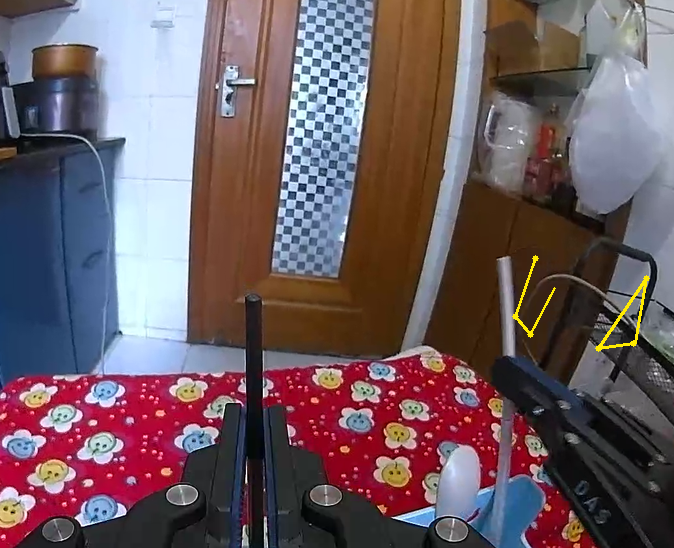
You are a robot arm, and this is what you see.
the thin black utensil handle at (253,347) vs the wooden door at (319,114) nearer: thin black utensil handle
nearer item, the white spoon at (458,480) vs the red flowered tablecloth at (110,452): white spoon
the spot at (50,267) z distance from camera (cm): 83.9
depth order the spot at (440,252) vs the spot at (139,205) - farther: spot at (440,252)
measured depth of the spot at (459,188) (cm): 139.4
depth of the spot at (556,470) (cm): 12.2
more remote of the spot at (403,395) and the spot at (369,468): spot at (403,395)
